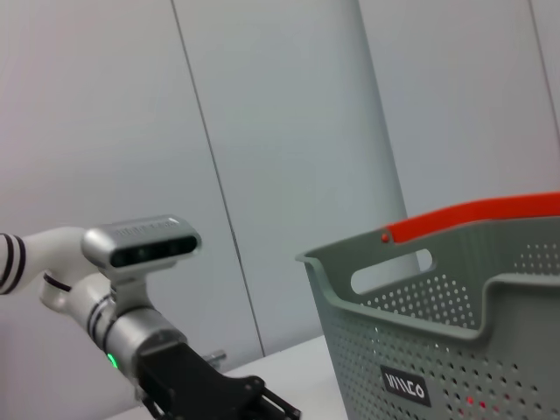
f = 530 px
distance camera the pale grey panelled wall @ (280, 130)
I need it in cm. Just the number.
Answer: 91.7
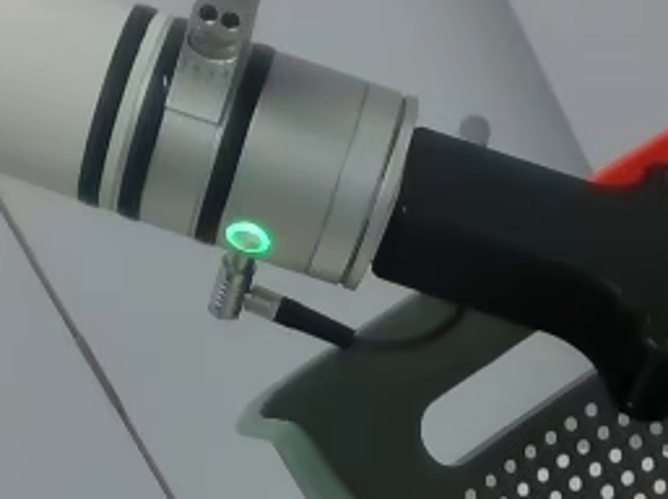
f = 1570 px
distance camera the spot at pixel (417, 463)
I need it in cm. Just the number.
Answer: 59.0
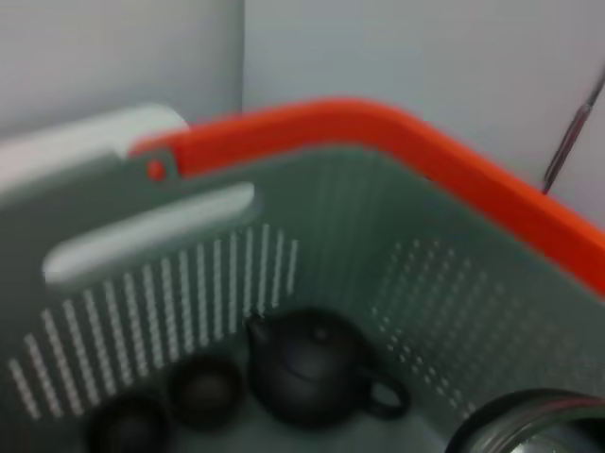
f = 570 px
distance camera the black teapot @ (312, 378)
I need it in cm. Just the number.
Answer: 33.8
